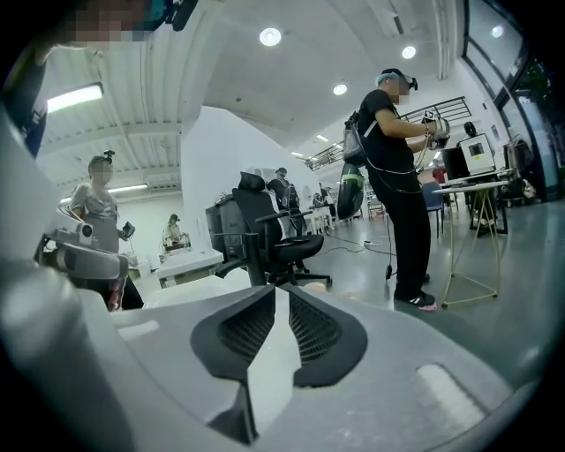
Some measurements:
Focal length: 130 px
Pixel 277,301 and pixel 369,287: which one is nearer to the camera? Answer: pixel 277,301
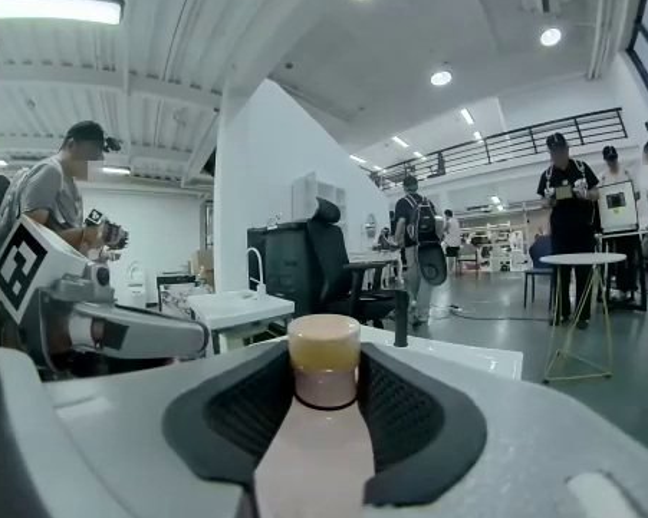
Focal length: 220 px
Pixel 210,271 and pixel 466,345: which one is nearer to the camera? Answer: pixel 466,345
